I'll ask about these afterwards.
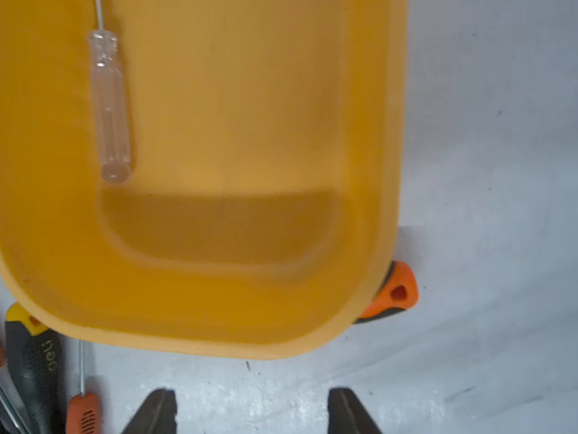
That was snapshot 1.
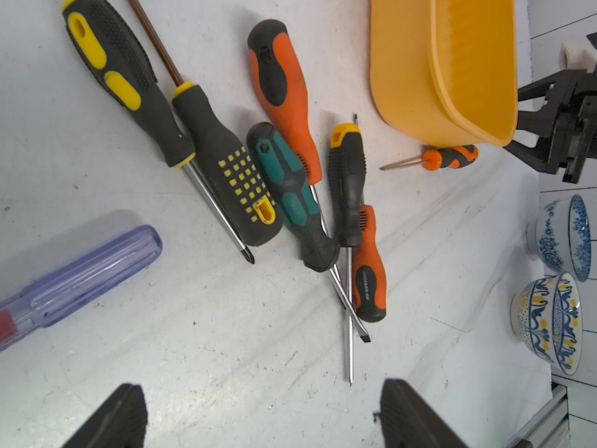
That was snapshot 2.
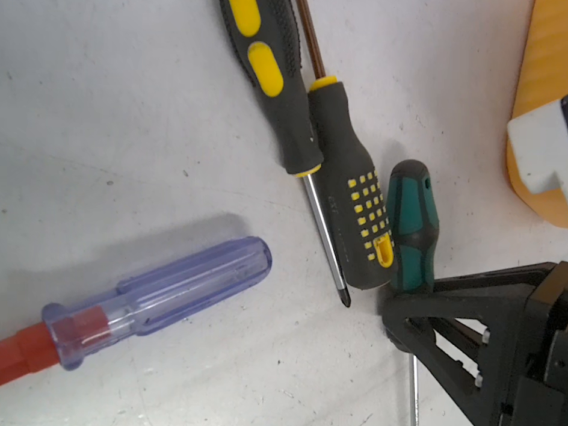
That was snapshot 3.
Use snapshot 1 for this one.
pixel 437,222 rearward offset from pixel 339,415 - 97 mm
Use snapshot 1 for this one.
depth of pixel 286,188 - 189 mm
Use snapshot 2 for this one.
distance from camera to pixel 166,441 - 174 mm
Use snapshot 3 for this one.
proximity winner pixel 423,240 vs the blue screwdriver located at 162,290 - the blue screwdriver located at 162,290
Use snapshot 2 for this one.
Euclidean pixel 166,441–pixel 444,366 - 306 mm
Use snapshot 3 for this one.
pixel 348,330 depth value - 219 mm
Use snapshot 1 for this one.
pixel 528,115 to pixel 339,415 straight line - 158 mm
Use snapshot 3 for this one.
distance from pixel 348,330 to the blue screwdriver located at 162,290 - 117 mm
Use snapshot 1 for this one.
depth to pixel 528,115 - 179 mm
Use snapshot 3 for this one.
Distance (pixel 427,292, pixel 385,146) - 80 mm
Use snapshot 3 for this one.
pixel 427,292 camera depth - 206 mm
